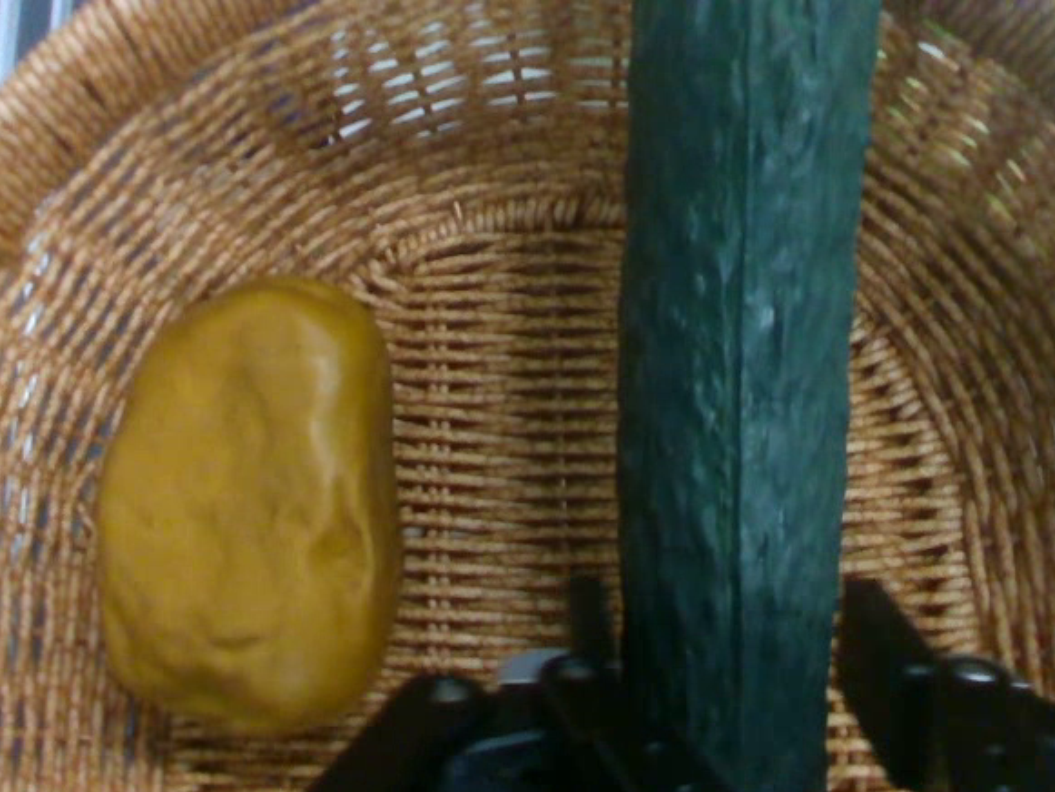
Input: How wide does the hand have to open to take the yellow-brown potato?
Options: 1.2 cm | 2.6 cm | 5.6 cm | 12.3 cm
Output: 5.6 cm
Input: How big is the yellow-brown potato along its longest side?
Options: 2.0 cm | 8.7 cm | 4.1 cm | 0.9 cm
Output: 8.7 cm
